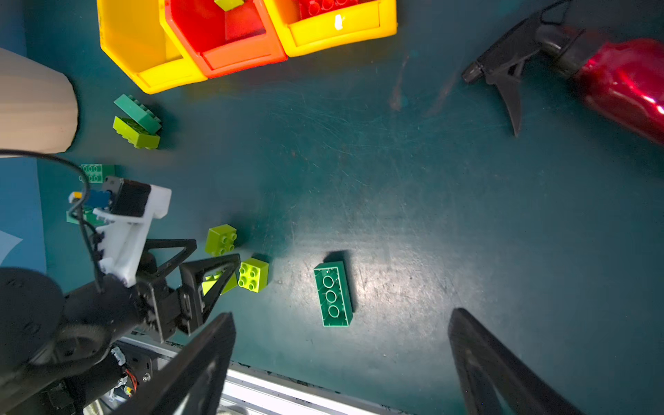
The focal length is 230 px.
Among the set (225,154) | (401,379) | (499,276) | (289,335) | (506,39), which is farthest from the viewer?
(225,154)

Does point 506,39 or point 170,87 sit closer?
point 506,39

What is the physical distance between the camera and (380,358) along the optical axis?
272 mm

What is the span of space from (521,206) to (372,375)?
239mm

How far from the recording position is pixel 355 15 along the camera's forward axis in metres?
0.22

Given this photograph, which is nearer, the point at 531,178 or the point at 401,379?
the point at 531,178

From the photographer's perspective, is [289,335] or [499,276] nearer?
[499,276]

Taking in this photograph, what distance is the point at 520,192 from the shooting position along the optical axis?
218 millimetres

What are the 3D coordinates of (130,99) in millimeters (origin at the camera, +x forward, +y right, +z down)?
(357, -312, -133)

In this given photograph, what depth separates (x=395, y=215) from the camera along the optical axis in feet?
0.85

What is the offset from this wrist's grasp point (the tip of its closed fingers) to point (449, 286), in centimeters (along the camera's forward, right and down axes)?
(14.8, 12.2, 4.2)

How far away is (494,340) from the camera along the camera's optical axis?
74 millimetres

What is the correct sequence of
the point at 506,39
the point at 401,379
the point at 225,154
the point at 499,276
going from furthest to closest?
1. the point at 225,154
2. the point at 401,379
3. the point at 499,276
4. the point at 506,39

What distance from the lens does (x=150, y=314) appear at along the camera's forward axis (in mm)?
228

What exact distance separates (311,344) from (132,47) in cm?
44.5

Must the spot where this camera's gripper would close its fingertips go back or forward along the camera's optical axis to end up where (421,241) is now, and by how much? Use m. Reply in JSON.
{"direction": "forward", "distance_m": 0.156}

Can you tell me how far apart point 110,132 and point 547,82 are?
63.3 cm

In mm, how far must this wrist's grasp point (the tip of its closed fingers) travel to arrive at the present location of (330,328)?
227

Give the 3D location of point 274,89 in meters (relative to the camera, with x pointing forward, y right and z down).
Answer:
(0.302, -0.076, -0.125)

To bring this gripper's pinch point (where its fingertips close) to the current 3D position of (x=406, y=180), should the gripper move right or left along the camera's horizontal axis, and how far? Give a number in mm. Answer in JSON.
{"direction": "right", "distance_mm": 80}

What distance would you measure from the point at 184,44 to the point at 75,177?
0.42 meters

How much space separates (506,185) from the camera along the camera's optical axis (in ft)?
0.73

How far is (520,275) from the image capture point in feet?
0.72

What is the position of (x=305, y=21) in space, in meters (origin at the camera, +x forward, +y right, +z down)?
(0.233, -0.027, -0.159)

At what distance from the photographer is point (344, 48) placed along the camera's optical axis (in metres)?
0.27

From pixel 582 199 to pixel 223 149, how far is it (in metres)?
0.40

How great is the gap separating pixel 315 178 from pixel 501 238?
203 mm
